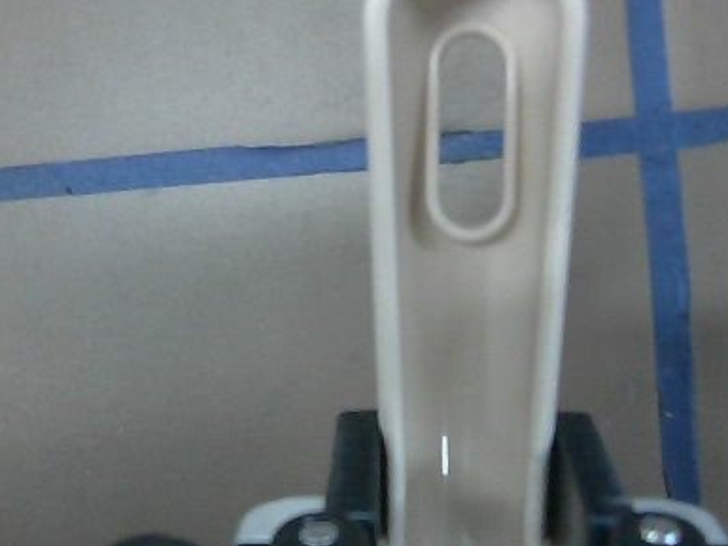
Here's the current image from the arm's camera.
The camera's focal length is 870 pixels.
Operator: Looking at this photo, is the surface at [475, 494] farther from the camera than the surface at [585, 184]? Answer yes or no.
Robot: No
Operator: Looking at this photo, is the surface at [537, 238] farther from the camera than the surface at [182, 369]? Answer yes or no.
Robot: No
Operator: Looking at this photo, is the surface at [433, 135] farther from the camera than the surface at [360, 397]? Answer yes or no.
Robot: No
